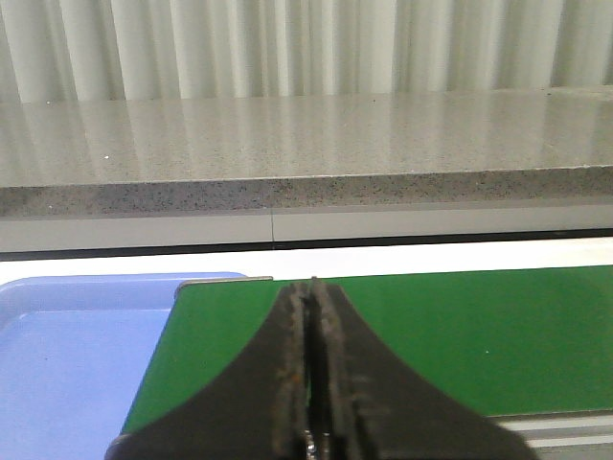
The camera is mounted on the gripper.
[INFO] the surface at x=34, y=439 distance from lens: 32.9 cm
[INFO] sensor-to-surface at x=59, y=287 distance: 46.3 cm
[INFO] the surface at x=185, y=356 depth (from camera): 30.4 cm
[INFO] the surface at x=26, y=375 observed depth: 38.7 cm
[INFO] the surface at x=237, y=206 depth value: 56.0 cm
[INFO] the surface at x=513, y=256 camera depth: 54.2 cm
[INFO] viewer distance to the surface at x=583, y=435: 25.5 cm
